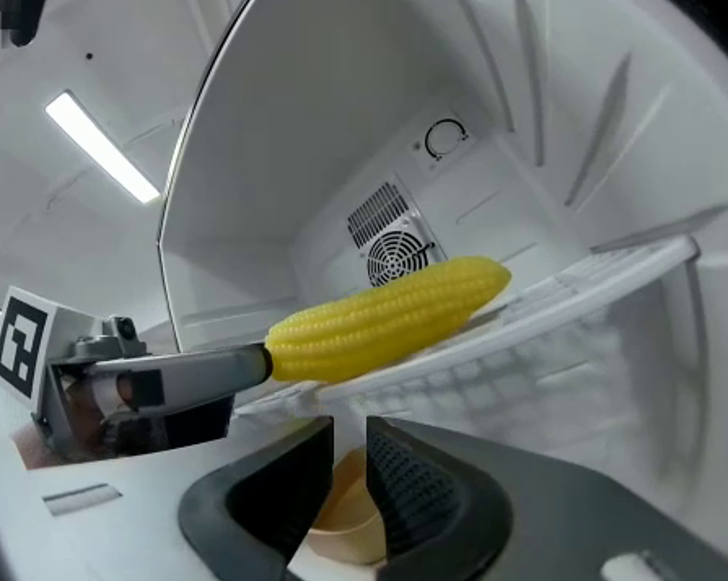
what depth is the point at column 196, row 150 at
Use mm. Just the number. 180
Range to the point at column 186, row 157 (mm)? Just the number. 181
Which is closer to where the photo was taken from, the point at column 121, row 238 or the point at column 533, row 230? point at column 533, row 230
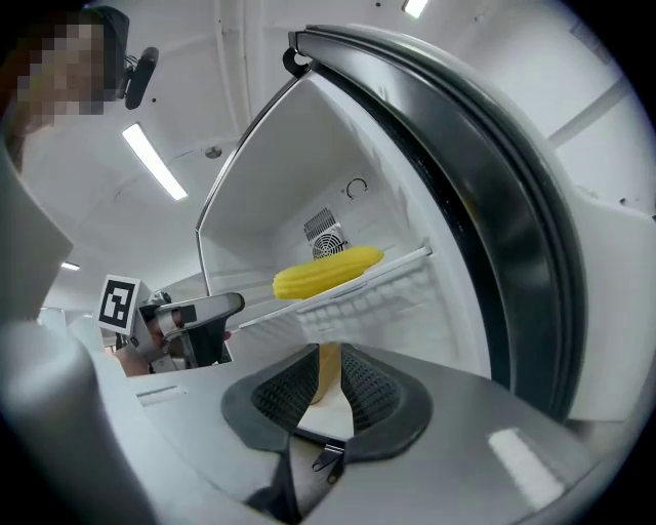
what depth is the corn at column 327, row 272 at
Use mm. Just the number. 197
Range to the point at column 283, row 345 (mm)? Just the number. 356
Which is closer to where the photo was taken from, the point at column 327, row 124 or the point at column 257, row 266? point at column 327, row 124
